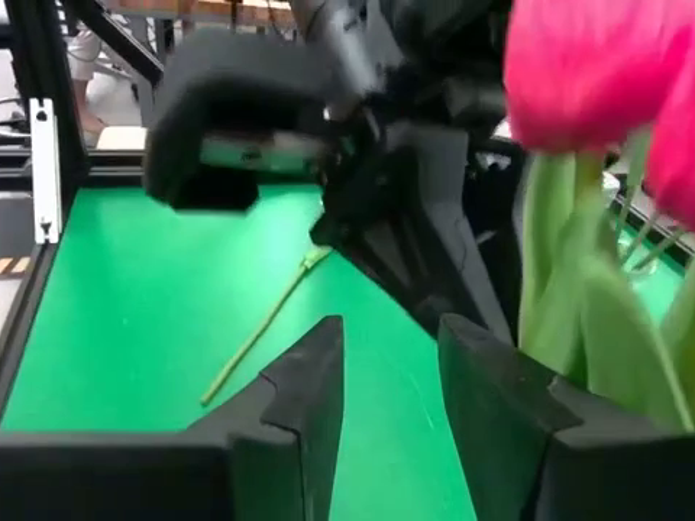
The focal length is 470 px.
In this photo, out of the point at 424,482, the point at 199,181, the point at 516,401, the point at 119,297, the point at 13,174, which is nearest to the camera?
the point at 516,401

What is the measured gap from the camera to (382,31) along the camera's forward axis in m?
0.150

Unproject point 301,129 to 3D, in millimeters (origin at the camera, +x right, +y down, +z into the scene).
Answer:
(-12, -36, 127)

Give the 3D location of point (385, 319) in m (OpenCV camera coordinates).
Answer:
(0.037, 0.056, 0.451)

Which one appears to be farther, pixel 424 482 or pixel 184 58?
pixel 424 482

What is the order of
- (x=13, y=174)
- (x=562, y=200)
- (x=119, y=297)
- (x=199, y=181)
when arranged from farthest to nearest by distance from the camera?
(x=13, y=174) > (x=119, y=297) > (x=199, y=181) > (x=562, y=200)

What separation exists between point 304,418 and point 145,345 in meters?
0.372

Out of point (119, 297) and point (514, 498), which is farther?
point (119, 297)

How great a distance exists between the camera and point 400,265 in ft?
0.518

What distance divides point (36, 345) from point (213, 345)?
0.140 meters

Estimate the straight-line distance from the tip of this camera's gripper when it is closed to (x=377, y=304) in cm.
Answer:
35.9

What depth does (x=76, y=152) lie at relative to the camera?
54.2 cm

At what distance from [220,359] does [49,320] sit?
0.154 m

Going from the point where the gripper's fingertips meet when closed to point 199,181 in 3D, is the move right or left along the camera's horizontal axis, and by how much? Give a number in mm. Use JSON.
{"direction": "left", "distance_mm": 54}

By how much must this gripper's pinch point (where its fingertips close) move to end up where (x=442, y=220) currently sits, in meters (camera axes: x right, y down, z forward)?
(0.019, -0.030, 0.035)

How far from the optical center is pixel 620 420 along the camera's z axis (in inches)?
2.38

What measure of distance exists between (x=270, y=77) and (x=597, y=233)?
0.258 ft

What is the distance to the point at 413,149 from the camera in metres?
0.137

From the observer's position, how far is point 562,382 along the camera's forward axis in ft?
0.231

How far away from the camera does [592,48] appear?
7.4 cm

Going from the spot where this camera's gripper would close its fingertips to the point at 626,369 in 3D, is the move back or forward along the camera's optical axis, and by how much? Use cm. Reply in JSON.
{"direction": "back", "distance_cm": 3.0}

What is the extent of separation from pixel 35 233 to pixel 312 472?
526 millimetres

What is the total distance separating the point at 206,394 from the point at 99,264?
0.664 ft

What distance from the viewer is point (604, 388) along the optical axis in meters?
0.081

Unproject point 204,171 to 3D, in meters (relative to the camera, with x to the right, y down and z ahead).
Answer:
(-0.040, -0.025, 0.132)

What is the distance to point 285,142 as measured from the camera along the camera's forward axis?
128 mm
